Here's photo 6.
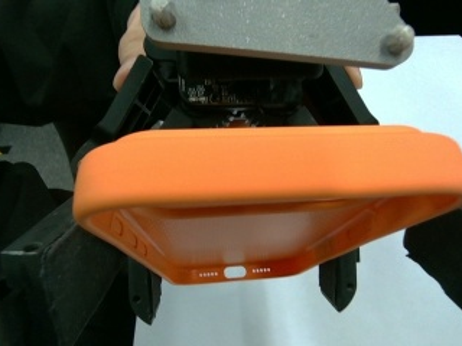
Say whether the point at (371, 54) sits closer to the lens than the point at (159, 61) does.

yep

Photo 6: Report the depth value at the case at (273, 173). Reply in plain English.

From the lens, the case at (273, 173) is about 2.0 inches away.

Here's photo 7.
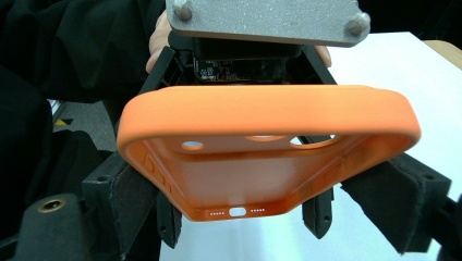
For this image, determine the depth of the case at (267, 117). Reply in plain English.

The camera sees the case at (267, 117) at a depth of 1.9 inches.

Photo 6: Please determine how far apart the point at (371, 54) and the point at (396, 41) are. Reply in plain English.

A string stretched from the point at (371, 54) to the point at (396, 41) would measure 0.2 inches.

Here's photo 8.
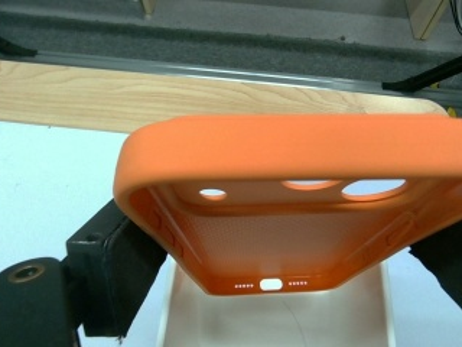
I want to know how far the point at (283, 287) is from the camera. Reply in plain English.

The distance from the camera to the point at (283, 287) is 6.9 inches.

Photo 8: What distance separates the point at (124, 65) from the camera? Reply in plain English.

The point at (124, 65) is at a depth of 49.0 inches.

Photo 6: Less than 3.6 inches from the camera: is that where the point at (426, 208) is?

yep

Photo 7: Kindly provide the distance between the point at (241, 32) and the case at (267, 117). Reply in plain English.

The distance from the point at (241, 32) to the case at (267, 117) is 1.7 inches.

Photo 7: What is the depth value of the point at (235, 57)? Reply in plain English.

From the lens, the point at (235, 57) is about 4.3 inches away.

